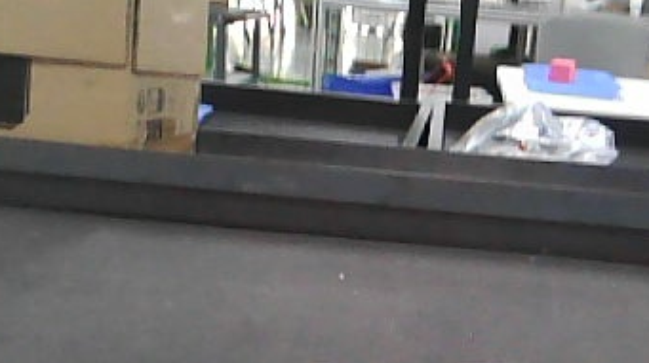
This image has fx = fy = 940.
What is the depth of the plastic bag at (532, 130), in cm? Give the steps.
Real size: about 27.6 cm
Edges: (473, 125), (613, 138)
Size in pixels = sqrt((613 - 473)^2 + (138 - 125)^2) = 141 px
Depth = focal length * real size / size in pixels = 940 * 27.6 / 141 = 184.0 cm
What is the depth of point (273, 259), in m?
0.984
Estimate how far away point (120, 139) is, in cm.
105.7
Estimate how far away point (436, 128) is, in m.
1.884
